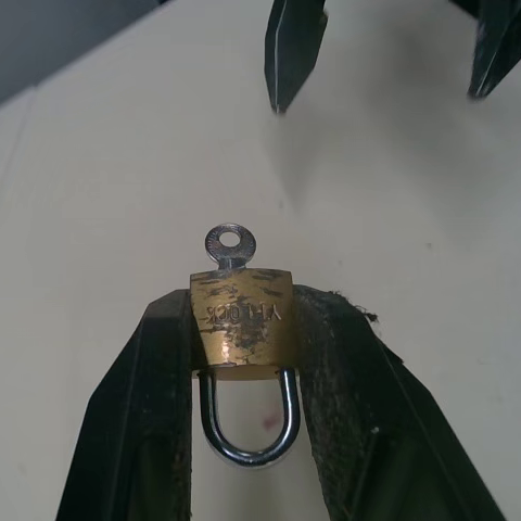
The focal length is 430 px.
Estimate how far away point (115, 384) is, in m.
0.068
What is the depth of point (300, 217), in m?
0.219
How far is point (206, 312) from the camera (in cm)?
9.0
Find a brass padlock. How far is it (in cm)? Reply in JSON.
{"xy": [242, 306], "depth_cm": 8.9}
